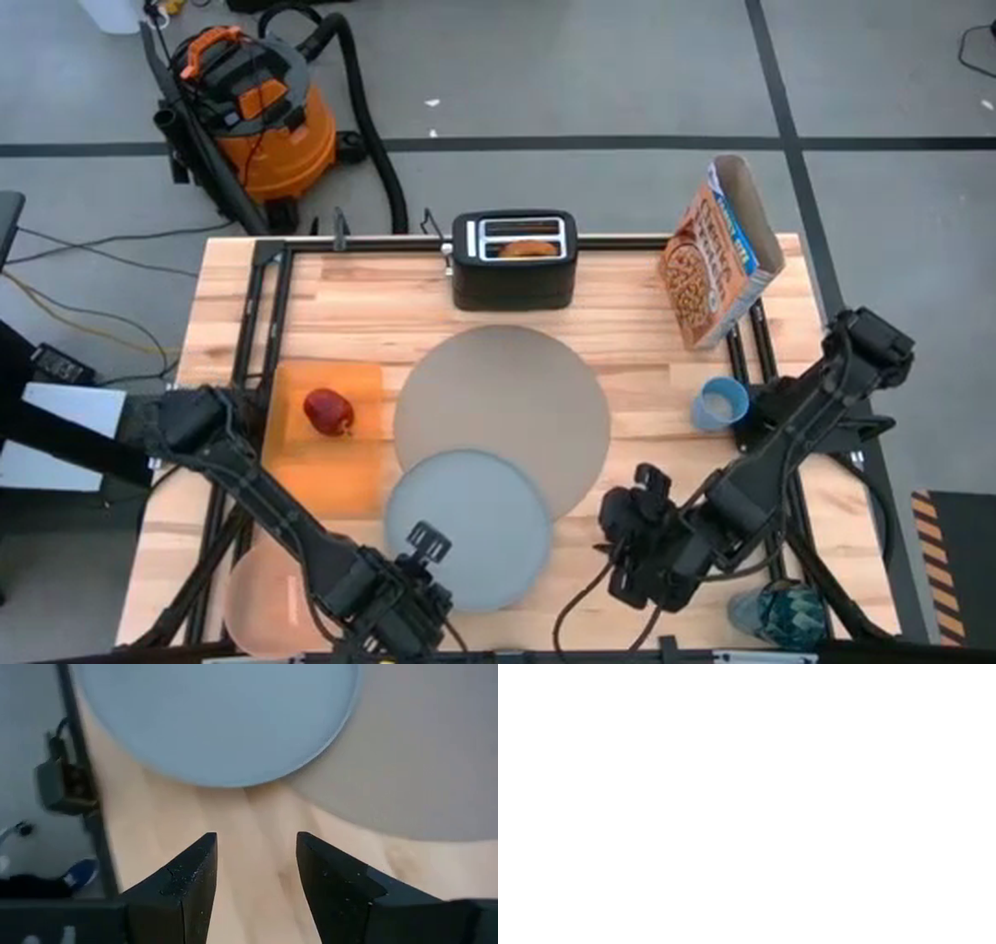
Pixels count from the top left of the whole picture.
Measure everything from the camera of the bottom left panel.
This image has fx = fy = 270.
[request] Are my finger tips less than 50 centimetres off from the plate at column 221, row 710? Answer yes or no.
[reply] yes
